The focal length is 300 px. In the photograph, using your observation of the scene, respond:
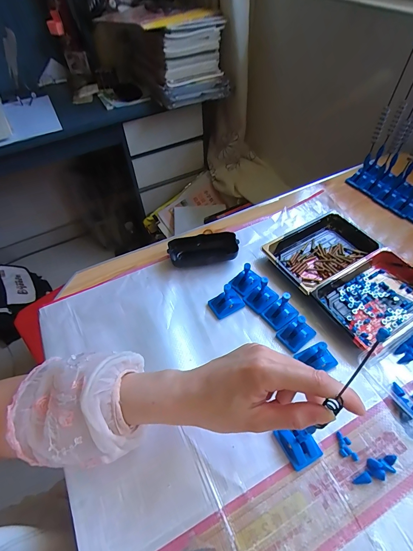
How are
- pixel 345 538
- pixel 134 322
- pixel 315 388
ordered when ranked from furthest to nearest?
pixel 134 322 → pixel 345 538 → pixel 315 388

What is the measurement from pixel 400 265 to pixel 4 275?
1500mm

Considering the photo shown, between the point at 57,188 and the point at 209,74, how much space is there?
2.718 ft

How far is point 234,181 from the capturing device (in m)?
1.19

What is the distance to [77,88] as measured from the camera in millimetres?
1097

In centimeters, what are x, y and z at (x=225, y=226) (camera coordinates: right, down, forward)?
(3.4, -8.9, 54.9)

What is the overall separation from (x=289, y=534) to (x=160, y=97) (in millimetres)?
1135

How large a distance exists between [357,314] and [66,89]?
50.57 inches

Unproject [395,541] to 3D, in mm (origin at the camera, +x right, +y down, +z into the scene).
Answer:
(171, 240, 273)

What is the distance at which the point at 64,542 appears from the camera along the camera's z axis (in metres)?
0.35

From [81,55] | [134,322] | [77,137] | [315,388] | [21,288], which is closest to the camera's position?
[315,388]

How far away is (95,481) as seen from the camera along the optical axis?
31.0cm

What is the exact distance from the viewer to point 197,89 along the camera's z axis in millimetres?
991

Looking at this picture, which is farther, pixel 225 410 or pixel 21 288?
pixel 21 288

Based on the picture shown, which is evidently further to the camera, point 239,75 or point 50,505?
point 239,75

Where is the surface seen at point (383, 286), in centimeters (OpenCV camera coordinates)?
(26.1, 1.7, 44.6)

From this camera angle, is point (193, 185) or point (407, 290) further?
point (193, 185)

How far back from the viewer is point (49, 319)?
438 mm

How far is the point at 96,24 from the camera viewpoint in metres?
0.99

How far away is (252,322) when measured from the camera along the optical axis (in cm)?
41.9

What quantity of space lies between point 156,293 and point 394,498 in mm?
358

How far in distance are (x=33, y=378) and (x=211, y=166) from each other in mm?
1084

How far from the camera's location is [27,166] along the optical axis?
0.96 metres
